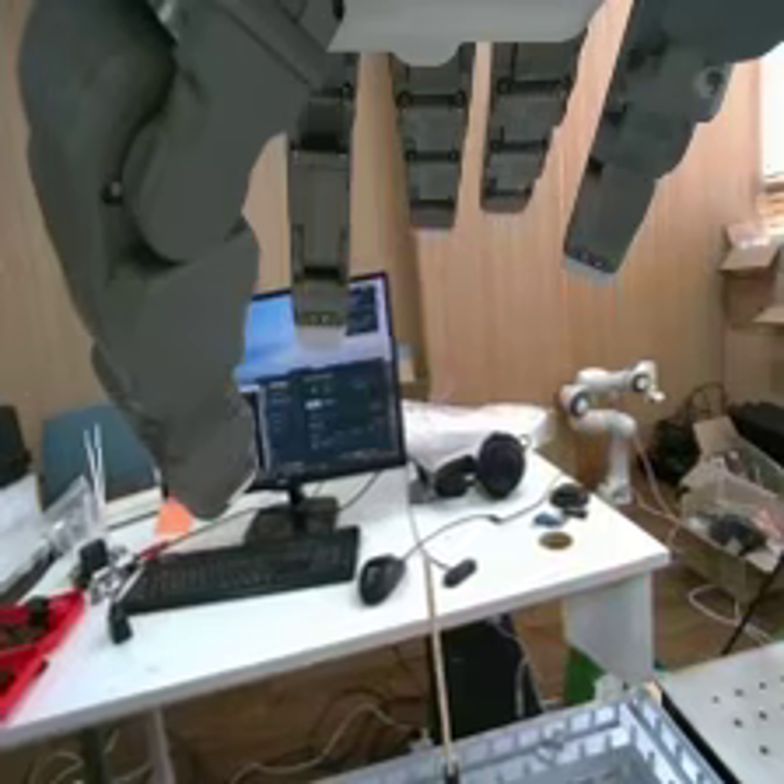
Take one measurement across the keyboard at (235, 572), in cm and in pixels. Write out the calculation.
Physical span ≈ 42.5 cm
Endpoints: (135, 587), (353, 555)
Apparent span = √((353 - 135)² + (587 - 555)²) = 220 px
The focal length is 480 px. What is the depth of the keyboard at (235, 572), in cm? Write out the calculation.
Depth = focal length · physical span / apparent span = 480 · 42.5 / 220 = 92.7 cm
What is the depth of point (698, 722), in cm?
42.5
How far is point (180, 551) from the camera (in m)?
1.053
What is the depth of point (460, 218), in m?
2.538
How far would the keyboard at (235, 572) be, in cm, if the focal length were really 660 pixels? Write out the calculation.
Depth = focal length · physical span / apparent span = 660 · 42.5 / 220 = 127.5 cm
